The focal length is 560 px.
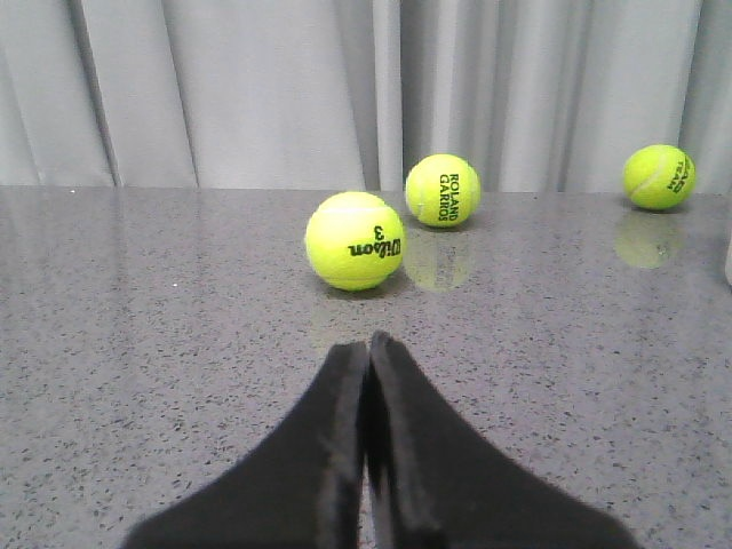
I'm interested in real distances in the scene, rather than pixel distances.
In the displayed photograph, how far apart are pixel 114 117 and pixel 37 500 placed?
0.505 metres

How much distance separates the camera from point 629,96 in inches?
24.54

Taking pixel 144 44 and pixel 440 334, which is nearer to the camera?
pixel 440 334

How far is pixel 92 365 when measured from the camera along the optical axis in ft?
1.004

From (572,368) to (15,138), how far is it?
650 millimetres

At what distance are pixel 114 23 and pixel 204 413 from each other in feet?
1.608

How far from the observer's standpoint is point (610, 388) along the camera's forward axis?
285mm

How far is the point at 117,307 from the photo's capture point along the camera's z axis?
37.2 centimetres

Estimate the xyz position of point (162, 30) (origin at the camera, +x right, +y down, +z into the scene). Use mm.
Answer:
(-217, -233, 603)

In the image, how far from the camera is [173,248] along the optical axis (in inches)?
18.74

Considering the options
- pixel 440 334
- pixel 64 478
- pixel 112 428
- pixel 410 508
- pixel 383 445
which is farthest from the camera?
pixel 440 334

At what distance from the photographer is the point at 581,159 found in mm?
664

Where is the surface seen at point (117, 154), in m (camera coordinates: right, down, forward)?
(-0.286, -0.108, 0.647)

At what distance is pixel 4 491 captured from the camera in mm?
221

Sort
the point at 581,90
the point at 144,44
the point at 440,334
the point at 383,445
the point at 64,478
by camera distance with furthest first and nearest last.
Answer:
the point at 581,90 → the point at 144,44 → the point at 440,334 → the point at 64,478 → the point at 383,445

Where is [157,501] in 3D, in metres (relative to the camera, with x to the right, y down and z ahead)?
(-0.080, 0.096, 0.216)

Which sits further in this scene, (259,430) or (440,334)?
(440,334)

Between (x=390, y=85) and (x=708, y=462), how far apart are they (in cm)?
48.8

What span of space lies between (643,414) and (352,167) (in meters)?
0.451

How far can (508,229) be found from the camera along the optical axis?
526 millimetres

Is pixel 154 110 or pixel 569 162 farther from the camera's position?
pixel 569 162

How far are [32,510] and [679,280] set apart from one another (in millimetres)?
413

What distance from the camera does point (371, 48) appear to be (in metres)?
0.625
